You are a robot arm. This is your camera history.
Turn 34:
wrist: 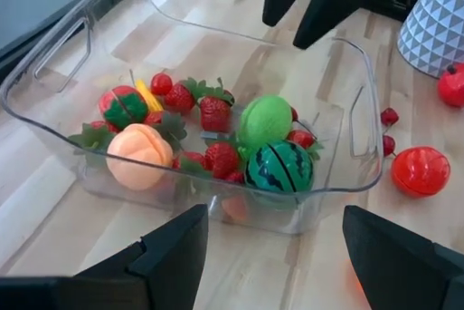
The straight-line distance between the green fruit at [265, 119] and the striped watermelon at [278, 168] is 6.7 cm.
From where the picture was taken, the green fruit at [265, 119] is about 28.5 cm away.
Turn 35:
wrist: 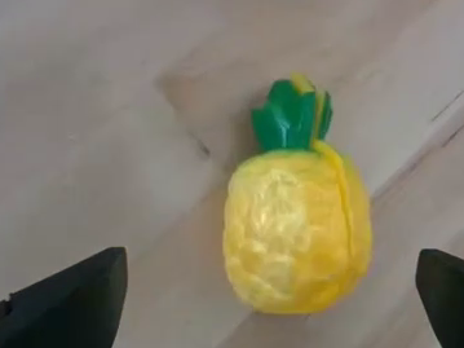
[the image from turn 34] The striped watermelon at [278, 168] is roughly 5.7 cm across.
